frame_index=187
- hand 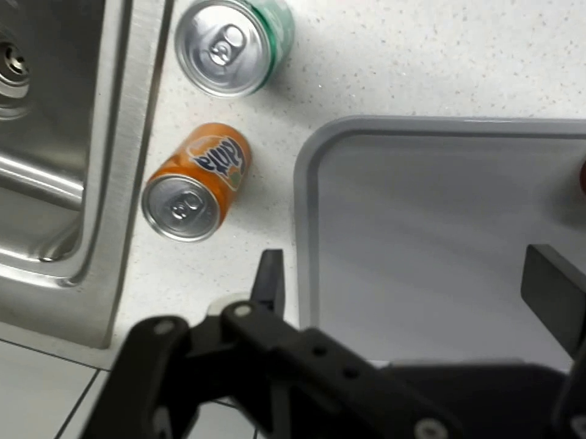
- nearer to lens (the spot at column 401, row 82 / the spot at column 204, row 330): the spot at column 204, row 330
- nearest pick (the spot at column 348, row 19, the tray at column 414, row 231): the spot at column 348, row 19
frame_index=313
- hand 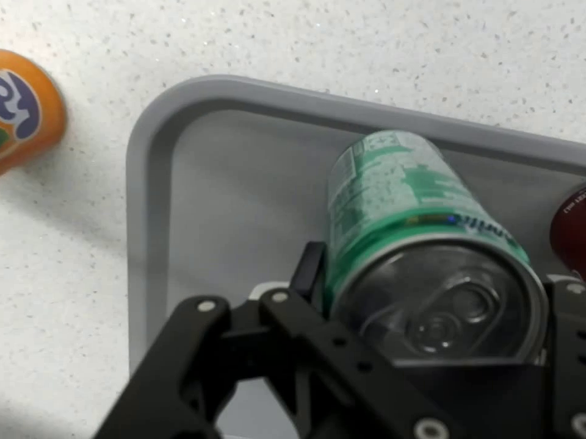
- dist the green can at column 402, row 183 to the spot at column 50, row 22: 20.0 cm
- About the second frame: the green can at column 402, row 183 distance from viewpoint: 14.2 cm
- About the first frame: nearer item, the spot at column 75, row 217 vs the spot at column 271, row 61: the spot at column 271, row 61
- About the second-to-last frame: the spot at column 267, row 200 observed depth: 41.3 cm
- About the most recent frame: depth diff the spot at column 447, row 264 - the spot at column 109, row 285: -18.8 cm
